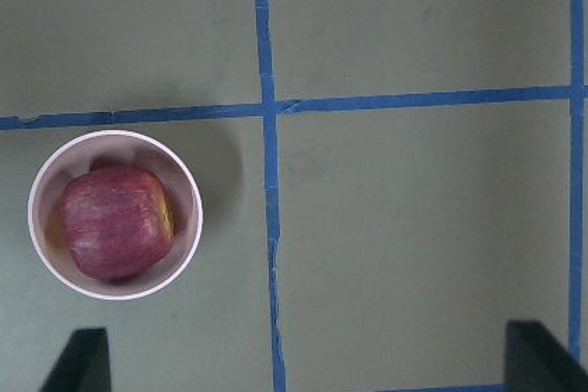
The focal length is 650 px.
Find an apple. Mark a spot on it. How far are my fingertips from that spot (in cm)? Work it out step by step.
Where the fingertips would meet: at (303, 339), depth: about 16.0 cm
Apple: at (116, 214), depth: about 44.1 cm
Forward = object depth - fingertip depth = 44.1 - 16.0 = 28.1 cm
Right of the fingertips: about -10.5 cm
Down from the fingertips: about 1.6 cm
Total distance = sqrt(forward^2 + right^2 + down^2) = sqrt(28.1^2 + (-10.5)^2 + 1.6^2) = 30.0 cm
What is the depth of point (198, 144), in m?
0.499
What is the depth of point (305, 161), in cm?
50.1
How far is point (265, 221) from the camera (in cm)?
50.6
